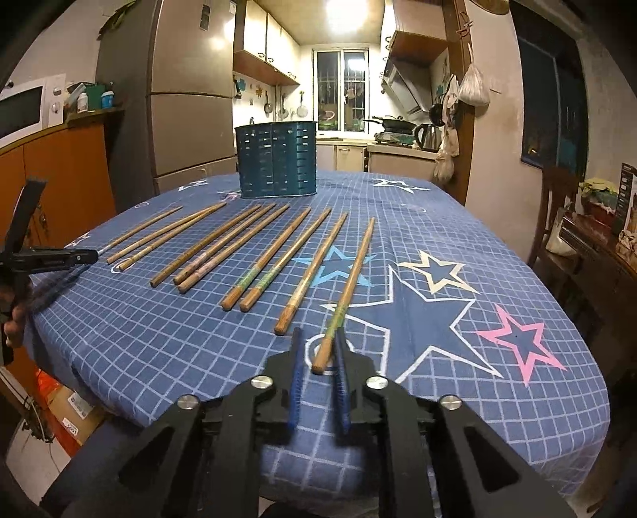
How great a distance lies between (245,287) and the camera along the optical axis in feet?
0.59

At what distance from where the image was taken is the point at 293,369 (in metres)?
0.09

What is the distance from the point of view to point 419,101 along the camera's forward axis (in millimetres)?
1587

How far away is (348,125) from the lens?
3031mm

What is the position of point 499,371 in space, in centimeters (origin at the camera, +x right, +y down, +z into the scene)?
(10.4, 5.7, 10.3)

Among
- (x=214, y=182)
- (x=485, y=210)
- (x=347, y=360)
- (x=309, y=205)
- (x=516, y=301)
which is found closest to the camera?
(x=347, y=360)

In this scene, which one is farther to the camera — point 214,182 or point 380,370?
point 214,182

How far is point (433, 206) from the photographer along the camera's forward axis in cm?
38.8

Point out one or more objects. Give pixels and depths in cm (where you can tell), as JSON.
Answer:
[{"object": "teal slotted holder", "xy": [276, 159], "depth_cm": 39.6}, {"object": "wooden chair", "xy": [555, 204]}]

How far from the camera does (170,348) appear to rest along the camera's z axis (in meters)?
0.12

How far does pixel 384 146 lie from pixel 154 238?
1.46 m

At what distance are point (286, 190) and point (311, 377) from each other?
0.38 metres

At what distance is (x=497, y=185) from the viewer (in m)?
1.07

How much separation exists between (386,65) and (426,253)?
2453 millimetres

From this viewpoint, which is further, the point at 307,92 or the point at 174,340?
the point at 307,92

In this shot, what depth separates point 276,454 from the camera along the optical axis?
0.256 ft

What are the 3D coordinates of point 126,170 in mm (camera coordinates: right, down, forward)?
(-839, -443, 762)

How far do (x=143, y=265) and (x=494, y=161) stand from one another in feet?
5.07
